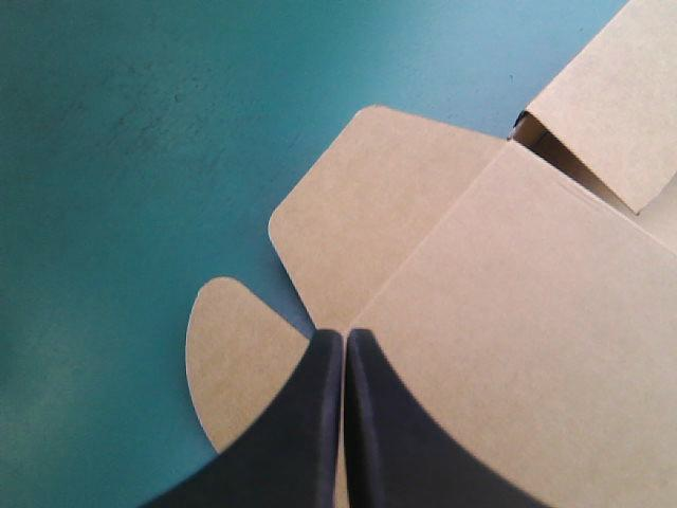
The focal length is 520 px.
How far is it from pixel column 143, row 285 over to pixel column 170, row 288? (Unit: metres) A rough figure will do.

distance from pixel column 143, row 285 to pixel column 170, row 288 is roughly 0.02 meters

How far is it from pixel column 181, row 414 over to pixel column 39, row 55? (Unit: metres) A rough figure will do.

distance from pixel column 181, row 414 to pixel column 39, row 55 is roughly 0.36 meters

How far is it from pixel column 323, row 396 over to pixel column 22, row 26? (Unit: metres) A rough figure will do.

distance from pixel column 323, row 396 to pixel column 22, row 26 is roughly 0.56 meters

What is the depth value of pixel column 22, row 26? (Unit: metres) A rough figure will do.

In camera coordinates, pixel column 22, row 26 has a depth of 0.51 meters.

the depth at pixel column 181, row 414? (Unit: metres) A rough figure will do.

Pixel column 181, row 414 appears at a camera distance of 0.36 meters.

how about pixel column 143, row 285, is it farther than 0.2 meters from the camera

Yes

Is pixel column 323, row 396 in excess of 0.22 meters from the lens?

No

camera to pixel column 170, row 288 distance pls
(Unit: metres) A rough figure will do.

Looking through the camera, pixel column 170, row 288 is about 0.40 meters away.

